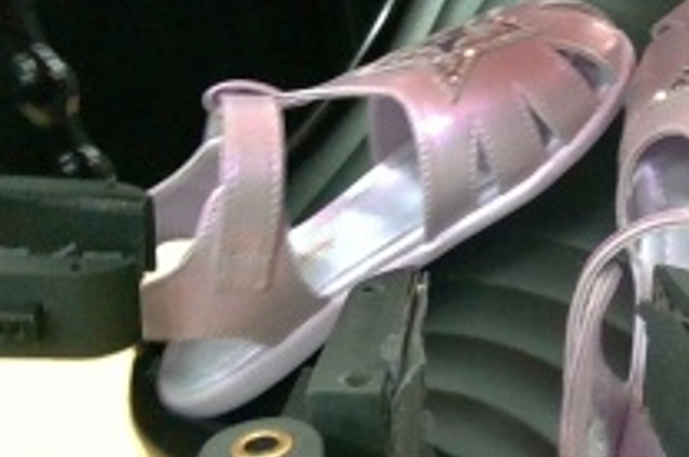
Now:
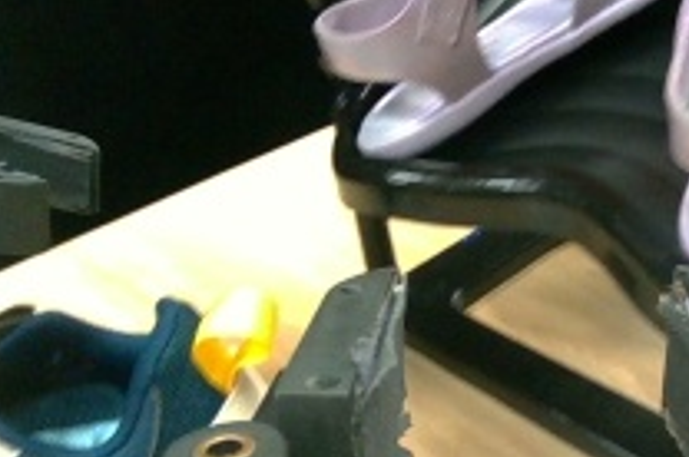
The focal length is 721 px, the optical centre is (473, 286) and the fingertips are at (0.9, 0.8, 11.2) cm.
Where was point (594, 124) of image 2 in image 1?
[461, 359]
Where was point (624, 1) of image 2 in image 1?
[490, 206]
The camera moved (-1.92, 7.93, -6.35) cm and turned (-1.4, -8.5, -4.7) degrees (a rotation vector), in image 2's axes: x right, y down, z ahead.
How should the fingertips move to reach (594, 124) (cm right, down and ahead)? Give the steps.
Match in image 1: (461, 359)
Lens distortion: small
Without the rotation = (461, 359) rotated by (1.4, 8.5, 4.7) degrees = (563, 345)
Disparity in y = 345 − 124 = 221 px
Pixels from centre = 345 − 286 = 59 px
Depth = (focal length × move down − pixels from centre × move ahead) / disparity = (721 × 7.93 − 59 × (-6.35)) / 221 = (5717.53 − (-374.65)) / 221 = 6092.18 / 221 = 27.6 cm
Right of the camera = (x − centre x) × depth / focal length = (594 − 473) × 27.6 / 721 = 4.6 cm
Down from the camera = (y − centre y) × depth / focal length = (124 − 286) × 27.6 / 721 = -6.2 cm
Offset = (right, down, depth) − fingertips = (4.6, -6.2, 27.6) − (0.9, 0.8, 11.2) = (3.7, -7.0, 16.4) cm
Between the fingers? no
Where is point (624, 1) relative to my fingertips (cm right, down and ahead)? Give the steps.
Match in image 1: (490, 206)
Lens distortion: small
Without the rotation = (490, 206) rotated by (1.4, 8.5, 4.7) degrees = (606, 193)
Disparity in y = 193 − 1 = 192 px
Pixels from centre = 193 − 286 = -93 px
Depth = (focal length × move down − pixels from centre × move ahead) / disparity = (721 × 7.93 − (-93) × (-6.35)) / 192 = (5717.53 − 590.55) / 192 = 5126.98 / 192 = 26.7 cm
Right of the camera = (x − centre x) × depth / focal length = (624 − 473) × 26.7 / 721 = 5.6 cm
Down from the camera = (y − centre y) × depth / focal length = (1 − 286) × 26.7 / 721 = -10.6 cm
Offset = (right, down, depth) − fingertips = (5.6, -10.6, 26.7) − (0.9, 0.8, 11.2) = (4.7, -11.4, 15.5) cm
Between the fingers? no
